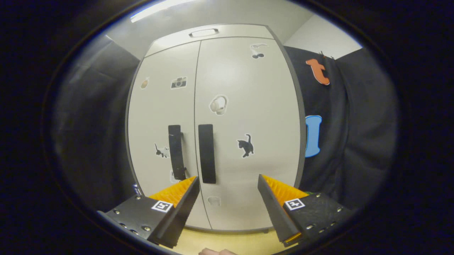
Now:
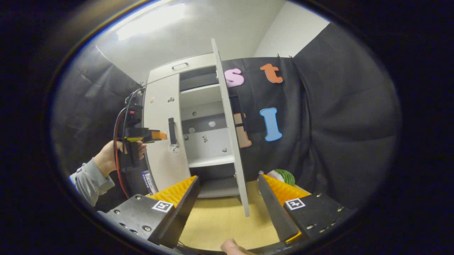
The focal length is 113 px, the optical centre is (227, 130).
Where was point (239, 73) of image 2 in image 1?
hidden
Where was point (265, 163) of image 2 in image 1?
hidden
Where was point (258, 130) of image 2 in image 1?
hidden
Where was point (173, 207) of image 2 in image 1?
on the gripper
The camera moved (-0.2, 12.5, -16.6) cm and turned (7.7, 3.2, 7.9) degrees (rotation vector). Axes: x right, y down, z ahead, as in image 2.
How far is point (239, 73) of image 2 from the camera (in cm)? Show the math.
Match in image 1: hidden, so can't triangulate
Depth by eye ≈ 90.7 cm
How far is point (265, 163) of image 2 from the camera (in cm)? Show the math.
Match in image 1: hidden, so can't triangulate
Depth by eye ≈ 85.6 cm
